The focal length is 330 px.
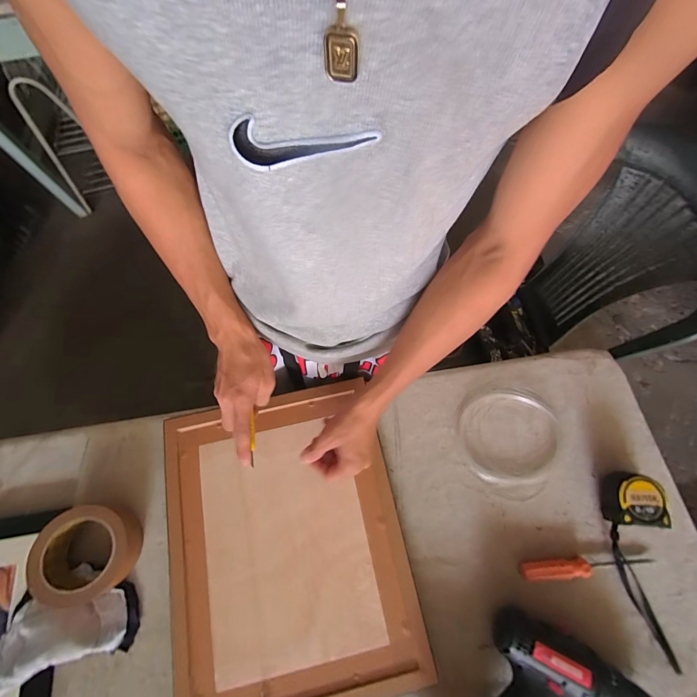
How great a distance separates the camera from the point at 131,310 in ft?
6.034

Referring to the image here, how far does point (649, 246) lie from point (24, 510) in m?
1.176

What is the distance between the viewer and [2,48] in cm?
111.5

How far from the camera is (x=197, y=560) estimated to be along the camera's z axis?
43.9cm

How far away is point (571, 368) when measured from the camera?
1.766 ft

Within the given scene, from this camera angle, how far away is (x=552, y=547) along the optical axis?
455 mm

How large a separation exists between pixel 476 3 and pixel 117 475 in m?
0.627

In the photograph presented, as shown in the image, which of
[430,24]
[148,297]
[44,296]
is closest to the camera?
[430,24]

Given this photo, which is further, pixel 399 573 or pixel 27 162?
pixel 27 162

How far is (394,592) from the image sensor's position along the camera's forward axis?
1.403 ft

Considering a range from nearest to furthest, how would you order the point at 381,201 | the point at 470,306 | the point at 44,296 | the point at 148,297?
the point at 381,201, the point at 470,306, the point at 44,296, the point at 148,297

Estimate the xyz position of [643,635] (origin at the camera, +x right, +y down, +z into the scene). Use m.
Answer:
(0.373, 0.362, 0.416)

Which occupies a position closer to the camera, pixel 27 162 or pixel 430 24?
pixel 430 24

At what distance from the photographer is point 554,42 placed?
13.5 centimetres

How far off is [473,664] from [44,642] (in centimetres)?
51.5

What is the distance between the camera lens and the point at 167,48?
147mm

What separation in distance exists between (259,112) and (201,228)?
0.228m

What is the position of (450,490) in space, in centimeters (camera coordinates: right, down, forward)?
(14.8, 20.8, 48.1)

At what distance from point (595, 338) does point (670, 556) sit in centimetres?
113.0

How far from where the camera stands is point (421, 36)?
0.134 meters

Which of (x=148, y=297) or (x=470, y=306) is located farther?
(x=148, y=297)

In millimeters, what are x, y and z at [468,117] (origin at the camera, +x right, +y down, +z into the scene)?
(59, -113, 161)

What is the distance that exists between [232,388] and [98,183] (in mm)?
1994
